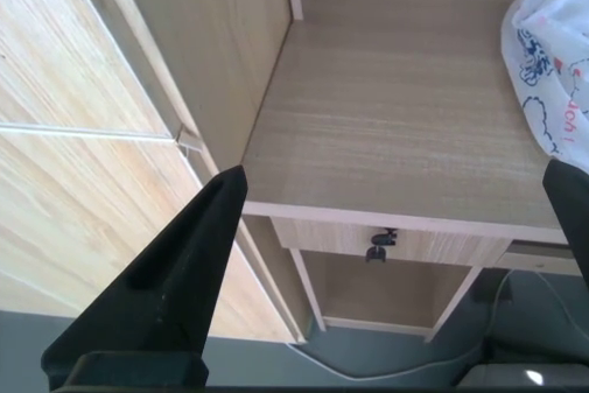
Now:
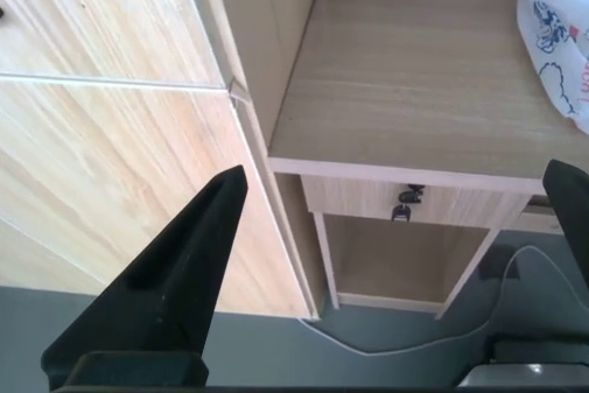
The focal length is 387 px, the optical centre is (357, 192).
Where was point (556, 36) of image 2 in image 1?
[540, 68]
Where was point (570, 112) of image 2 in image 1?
[554, 151]
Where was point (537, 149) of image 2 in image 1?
[518, 191]
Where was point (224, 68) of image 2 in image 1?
[168, 117]
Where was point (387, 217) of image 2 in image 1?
[364, 255]
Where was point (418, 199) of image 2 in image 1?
[392, 242]
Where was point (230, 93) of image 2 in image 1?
[178, 142]
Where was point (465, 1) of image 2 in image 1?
[449, 24]
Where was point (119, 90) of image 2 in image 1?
[59, 138]
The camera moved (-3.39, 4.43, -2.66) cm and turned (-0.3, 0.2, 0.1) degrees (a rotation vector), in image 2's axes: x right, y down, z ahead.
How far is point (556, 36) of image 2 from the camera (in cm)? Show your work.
Same point in image 1: (540, 68)
Lens distortion: small
Corrected for the turn = (540, 68) rotated by (0.3, -0.2, -0.1) degrees = (538, 66)
Disparity in y = 66 - 36 = 30 px
Pixels from centre = 66 - 192 = -126 px
Depth = (focal length × move down - pixels from centre × move ahead) / disparity = (387 × 4.43 - (-126) × (-2.66)) / 30 = (1714.41 - 335.16) / 30 = 1379.25 / 30 = 46.0 cm
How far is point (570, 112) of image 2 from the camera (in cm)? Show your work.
Same point in image 1: (554, 151)
Lens distortion: small
Corrected for the turn = (554, 151) rotated by (0.3, -0.2, -0.1) degrees = (552, 149)
Disparity in y = 149 - 112 = 37 px
Pixels from centre = 149 - 192 = -43 px
Depth = (focal length × move down - pixels from centre × move ahead) / disparity = (387 × 4.43 - (-43) × (-2.66)) / 37 = (1714.41 - 114.38) / 37 = 1600.03 / 37 = 43.2 cm
